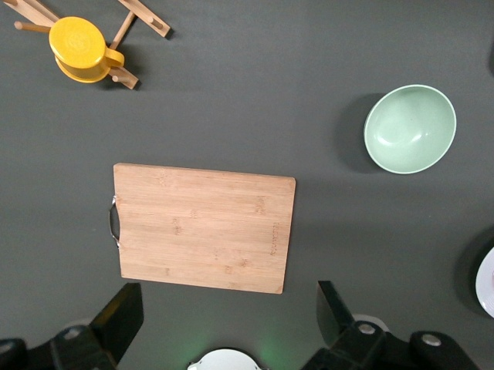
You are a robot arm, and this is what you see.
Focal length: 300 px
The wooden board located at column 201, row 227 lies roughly 40.7 cm from the fingertips.
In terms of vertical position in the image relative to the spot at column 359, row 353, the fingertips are further up.
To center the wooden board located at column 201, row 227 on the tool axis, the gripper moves 8.0 cm to the left and 4.7 cm down.
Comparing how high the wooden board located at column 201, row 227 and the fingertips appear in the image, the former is higher.
